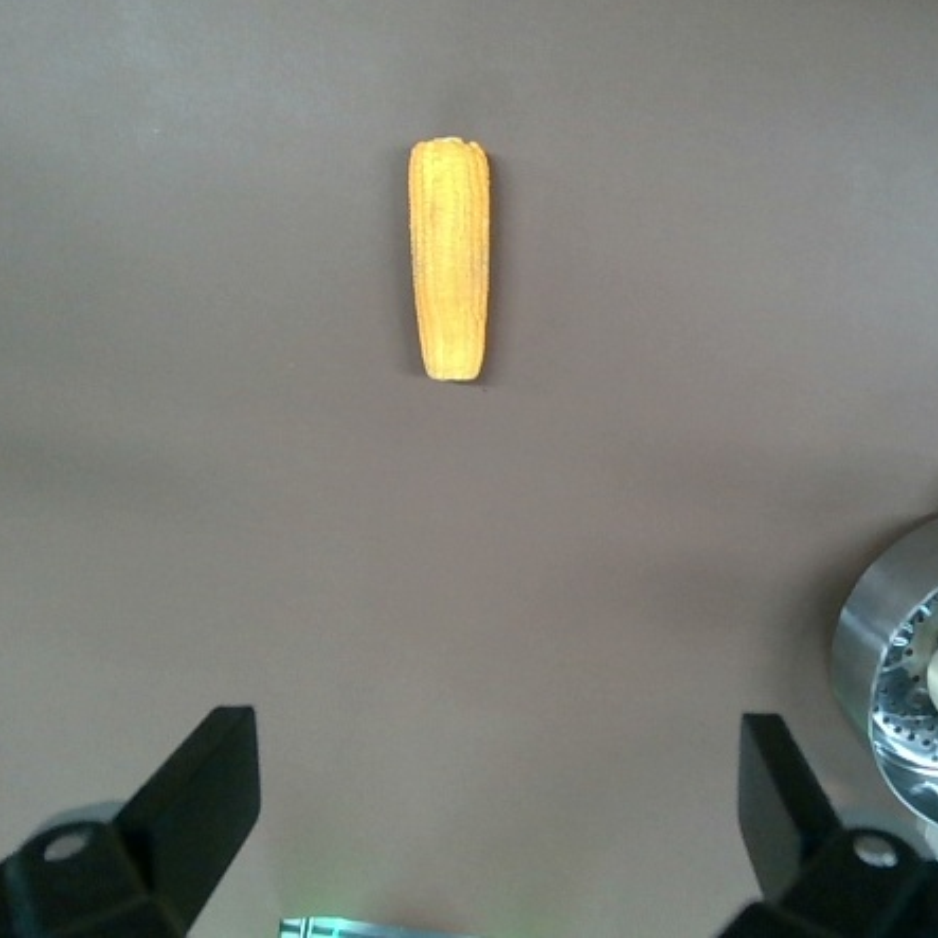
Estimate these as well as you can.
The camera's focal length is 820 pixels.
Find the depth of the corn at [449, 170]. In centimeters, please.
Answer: About 50.4 cm.
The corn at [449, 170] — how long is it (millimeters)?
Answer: About 152 mm, I think.
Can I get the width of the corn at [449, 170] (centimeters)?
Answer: About 4.7 cm across.
